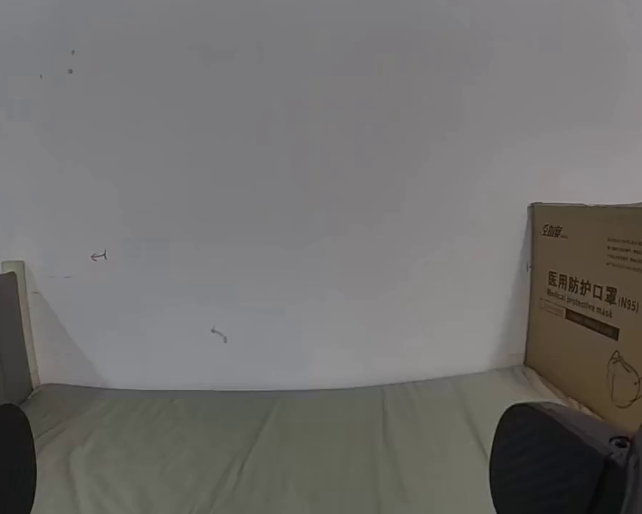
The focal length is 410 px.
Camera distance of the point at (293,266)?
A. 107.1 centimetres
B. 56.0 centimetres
A
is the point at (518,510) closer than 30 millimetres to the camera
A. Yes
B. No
B
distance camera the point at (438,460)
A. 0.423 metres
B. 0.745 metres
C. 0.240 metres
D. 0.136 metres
B
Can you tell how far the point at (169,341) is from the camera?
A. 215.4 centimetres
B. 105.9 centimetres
B
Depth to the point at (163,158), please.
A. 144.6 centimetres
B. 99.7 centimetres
B
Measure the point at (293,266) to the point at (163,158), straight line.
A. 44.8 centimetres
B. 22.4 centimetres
A
